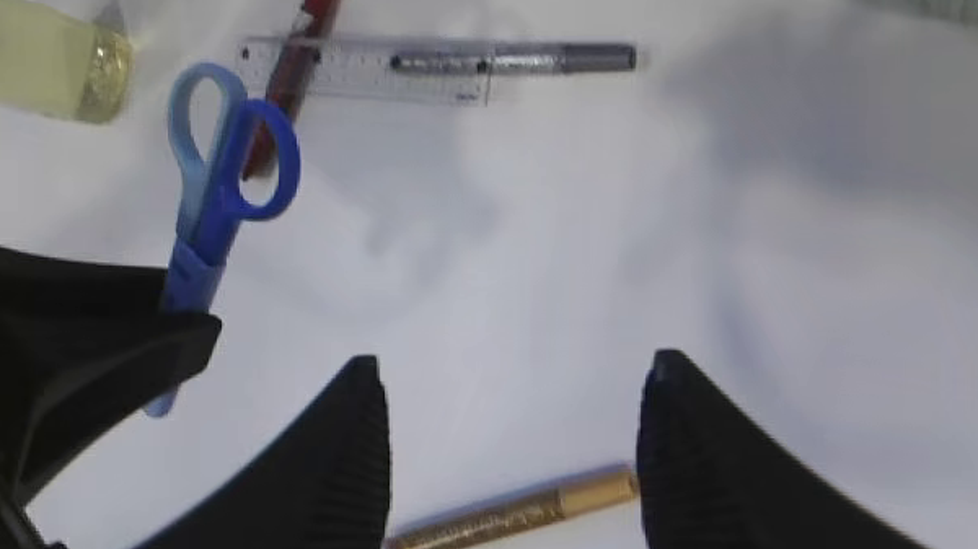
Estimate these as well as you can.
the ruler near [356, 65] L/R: Left
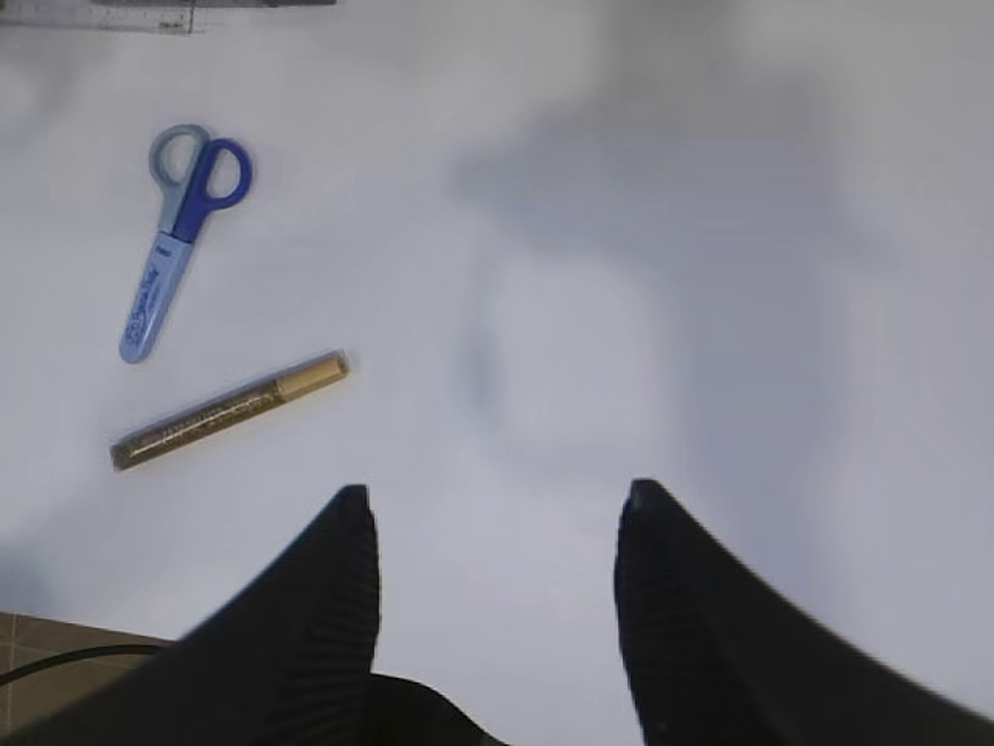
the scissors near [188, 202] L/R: Left
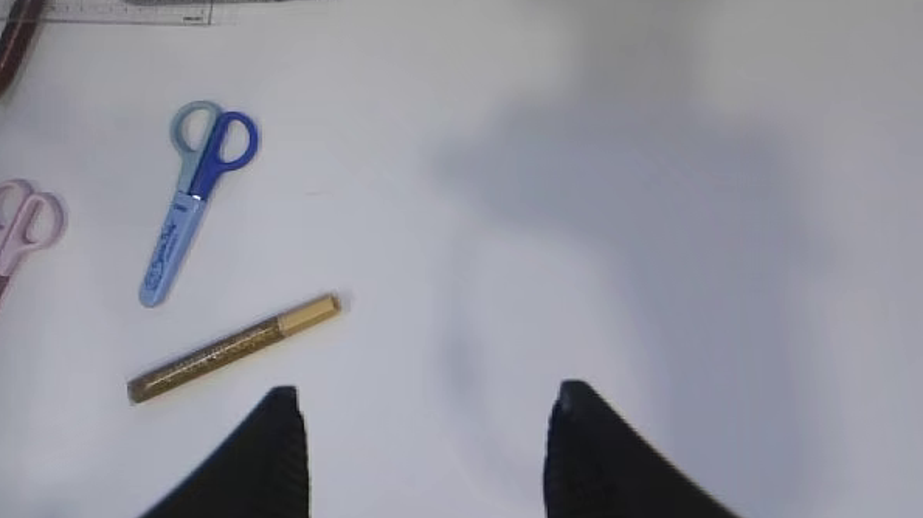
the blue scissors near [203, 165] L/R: Left
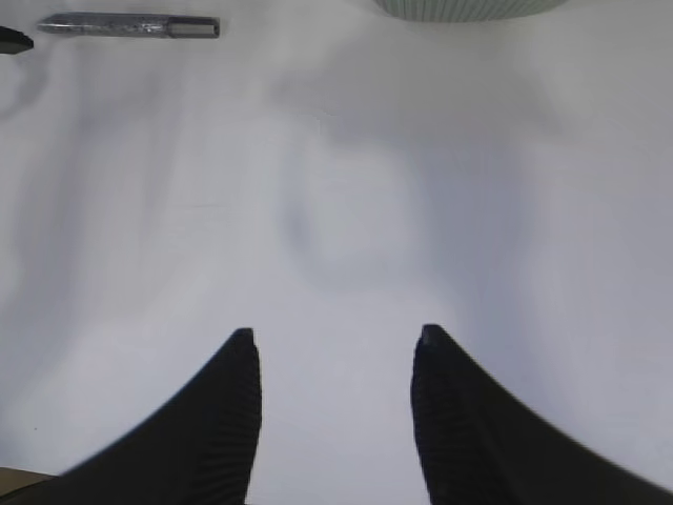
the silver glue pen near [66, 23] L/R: Left
